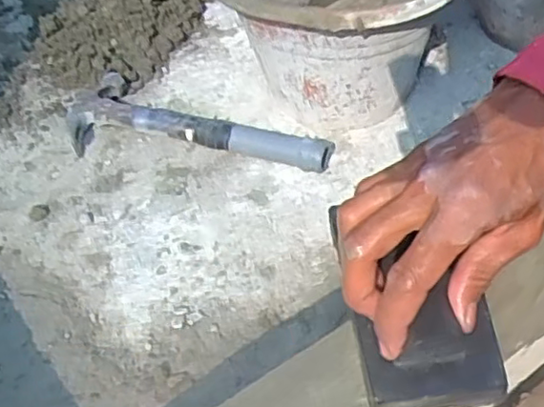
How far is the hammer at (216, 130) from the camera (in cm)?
63.8
